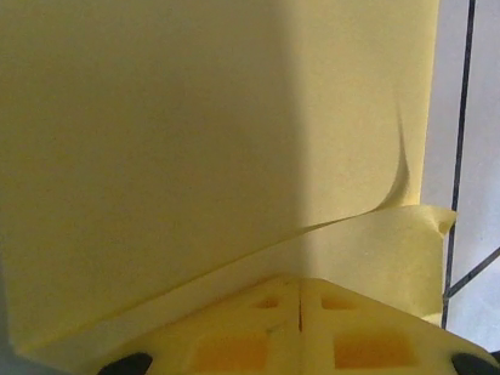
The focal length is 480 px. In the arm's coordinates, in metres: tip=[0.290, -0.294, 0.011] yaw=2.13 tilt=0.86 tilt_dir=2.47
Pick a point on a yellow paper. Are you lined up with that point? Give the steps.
Yellow paper: pixel (206, 9)
Spot straight below the gripper: (283, 297)
Error right in the image ≈ -0.017 m
Error up in the image ≈ 0.056 m
Image right, in the arm's axes = (cos(yaw), sin(yaw)) = (cos(2.13), sin(2.13)) = (-0.531, 0.848)
Image up, in the arm's axes = (-sin(yaw), cos(yaw)) = (-0.848, -0.531)
Move = error right × image right + error up × image up = -0.017 × (-0.531, 0.848) + 0.056 × (-0.848, -0.531) = (-0.038, -0.044) m
Goal = tip + move = (0.290, -0.294) + (-0.038, -0.044) = (0.252, -0.338) m
Distance to move = √((-0.038)² + (-0.044)²) = 0.058 m
Lined up (within 0.02 m)? 0.058 ≥ 0.02, so no
